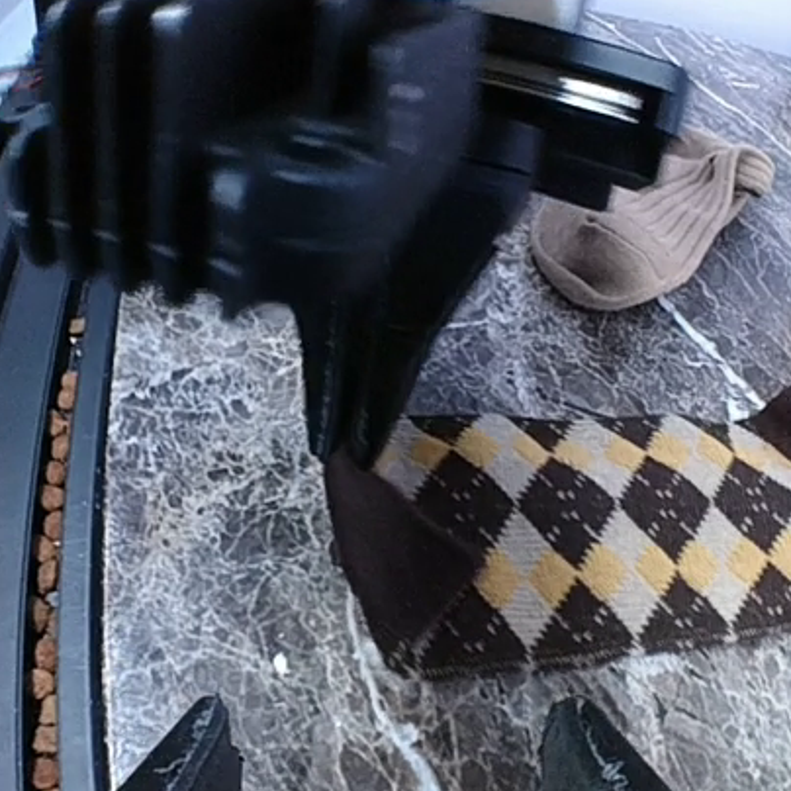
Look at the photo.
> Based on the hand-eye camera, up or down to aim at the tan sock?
up
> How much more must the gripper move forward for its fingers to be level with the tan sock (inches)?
6.2 in
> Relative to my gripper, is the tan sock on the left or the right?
right
